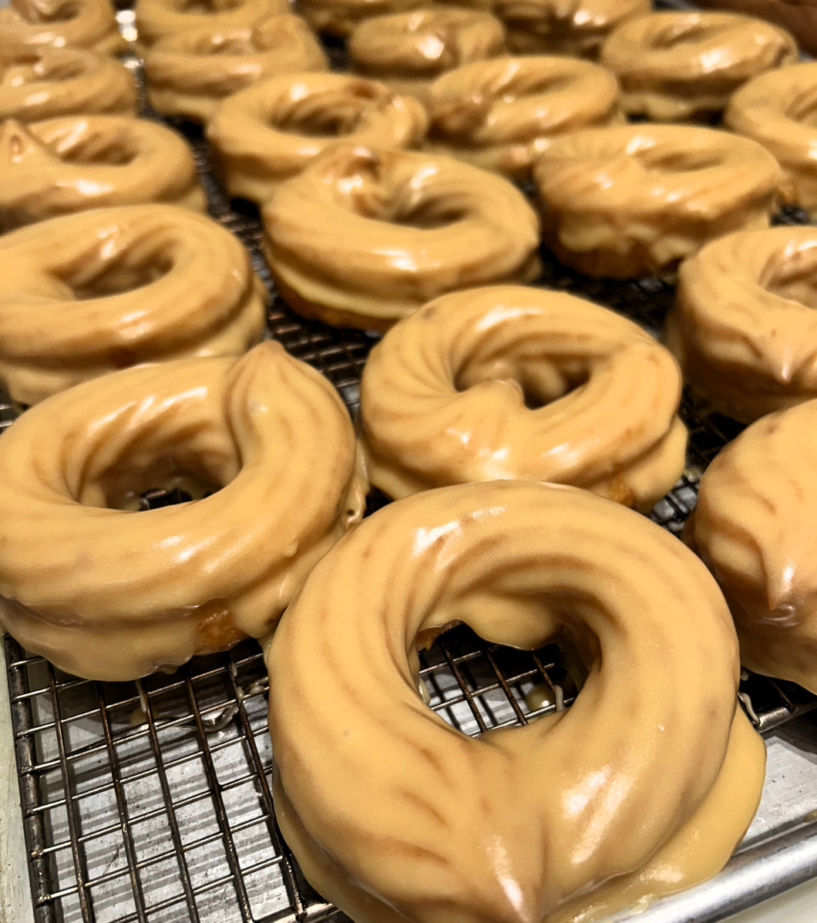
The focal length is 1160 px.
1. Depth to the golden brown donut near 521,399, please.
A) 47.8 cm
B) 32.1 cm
B
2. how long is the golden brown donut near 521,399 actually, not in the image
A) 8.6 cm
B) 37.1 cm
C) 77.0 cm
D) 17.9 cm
A
